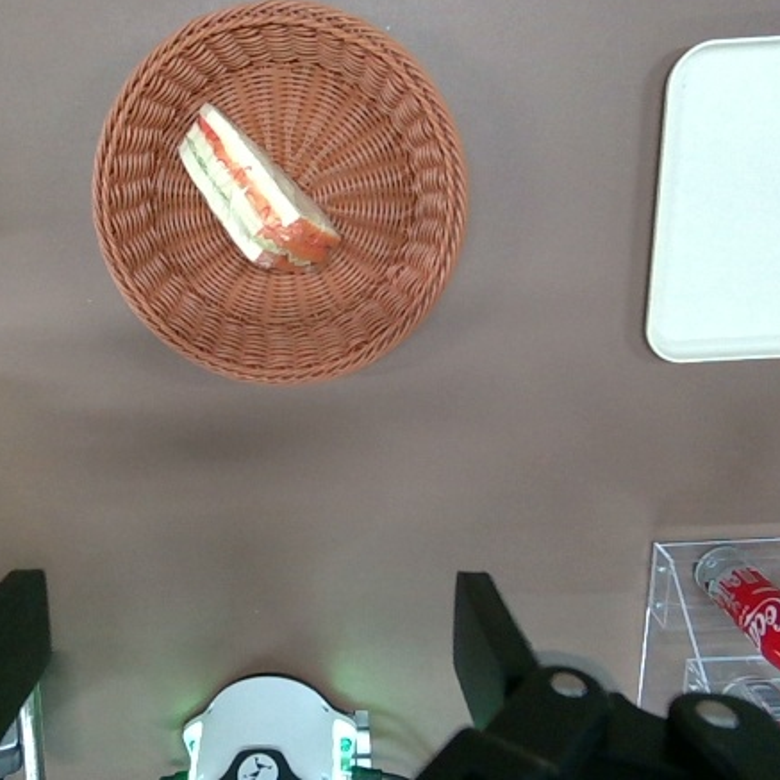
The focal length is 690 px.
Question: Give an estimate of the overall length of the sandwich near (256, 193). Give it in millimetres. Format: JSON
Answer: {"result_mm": 144}

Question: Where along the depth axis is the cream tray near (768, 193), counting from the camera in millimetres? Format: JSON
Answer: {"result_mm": 580}

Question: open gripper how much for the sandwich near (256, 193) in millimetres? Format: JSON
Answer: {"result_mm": 57}

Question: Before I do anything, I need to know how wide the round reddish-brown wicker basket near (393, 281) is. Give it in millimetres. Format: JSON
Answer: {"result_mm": 290}

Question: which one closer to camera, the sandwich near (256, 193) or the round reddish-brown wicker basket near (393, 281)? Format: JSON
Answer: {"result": "sandwich"}

